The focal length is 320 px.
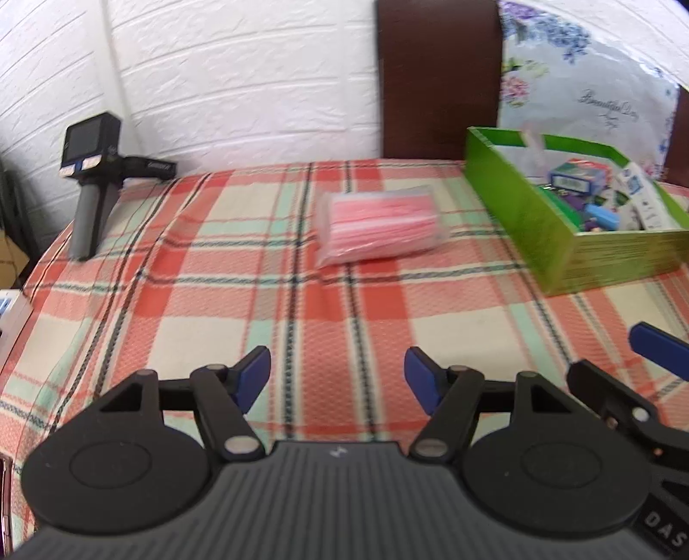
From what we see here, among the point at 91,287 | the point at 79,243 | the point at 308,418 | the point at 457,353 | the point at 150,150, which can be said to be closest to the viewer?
the point at 308,418

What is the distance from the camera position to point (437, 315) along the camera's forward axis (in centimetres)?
22.2

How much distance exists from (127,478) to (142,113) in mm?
486

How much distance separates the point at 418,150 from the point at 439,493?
0.434 meters

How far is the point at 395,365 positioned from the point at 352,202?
146 mm

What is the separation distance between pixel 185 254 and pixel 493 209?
0.313 m

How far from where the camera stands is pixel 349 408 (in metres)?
0.179

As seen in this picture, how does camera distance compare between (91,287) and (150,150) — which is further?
(150,150)

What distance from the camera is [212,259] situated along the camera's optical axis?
276mm

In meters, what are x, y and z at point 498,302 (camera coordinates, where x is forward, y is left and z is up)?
(0.225, -0.125, -0.019)

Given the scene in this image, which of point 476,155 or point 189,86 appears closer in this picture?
point 476,155

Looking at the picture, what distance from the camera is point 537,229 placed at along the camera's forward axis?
0.744 feet

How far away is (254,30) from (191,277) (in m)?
0.312

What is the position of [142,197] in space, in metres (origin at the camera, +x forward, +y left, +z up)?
(0.380, 0.269, 0.112)

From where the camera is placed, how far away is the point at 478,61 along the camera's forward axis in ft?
1.031

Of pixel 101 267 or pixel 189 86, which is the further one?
pixel 189 86

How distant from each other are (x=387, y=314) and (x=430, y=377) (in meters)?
0.124

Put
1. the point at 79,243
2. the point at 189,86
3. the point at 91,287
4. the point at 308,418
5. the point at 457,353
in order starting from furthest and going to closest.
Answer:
1. the point at 189,86
2. the point at 79,243
3. the point at 91,287
4. the point at 457,353
5. the point at 308,418

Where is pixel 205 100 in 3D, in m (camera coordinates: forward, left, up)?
(0.364, 0.177, 0.241)

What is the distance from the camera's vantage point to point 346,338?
21.4cm

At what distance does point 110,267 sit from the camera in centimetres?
27.8

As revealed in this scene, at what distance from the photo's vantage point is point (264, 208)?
13.15 inches

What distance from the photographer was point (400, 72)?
1.114ft
